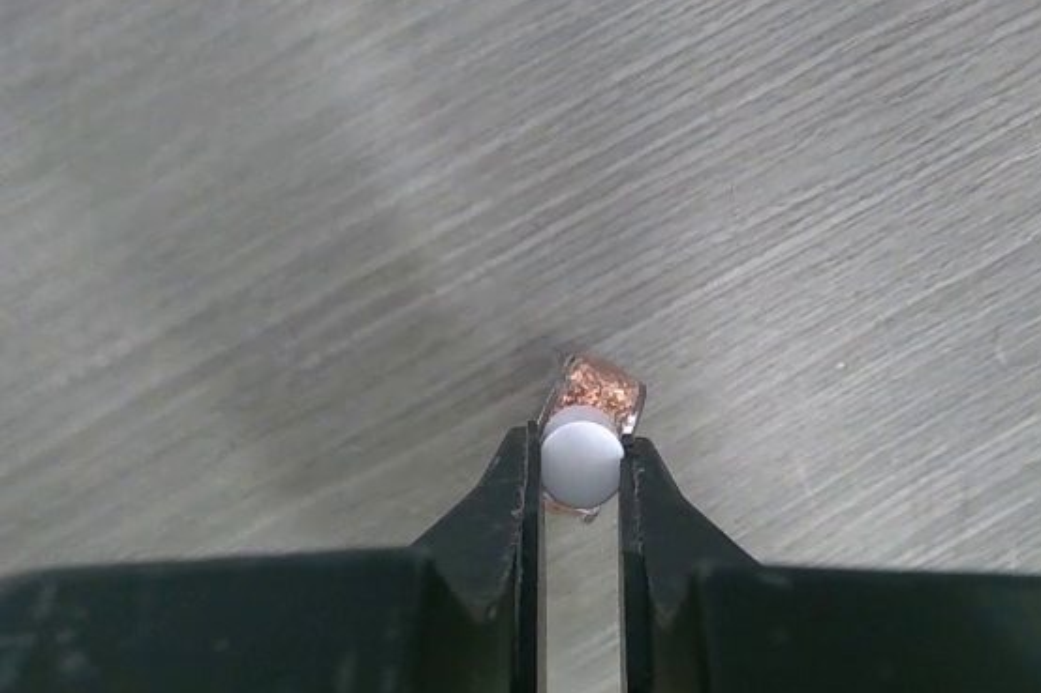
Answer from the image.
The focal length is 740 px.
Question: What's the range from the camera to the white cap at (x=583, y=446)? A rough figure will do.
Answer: The camera is 0.12 m from the white cap at (x=583, y=446).

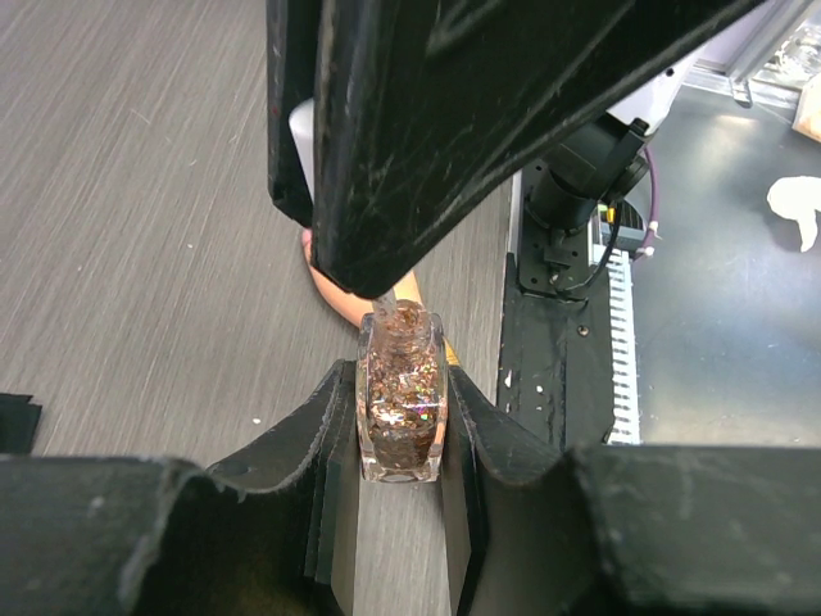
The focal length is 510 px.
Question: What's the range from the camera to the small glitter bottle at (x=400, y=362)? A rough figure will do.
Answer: The camera is 0.11 m from the small glitter bottle at (x=400, y=362).

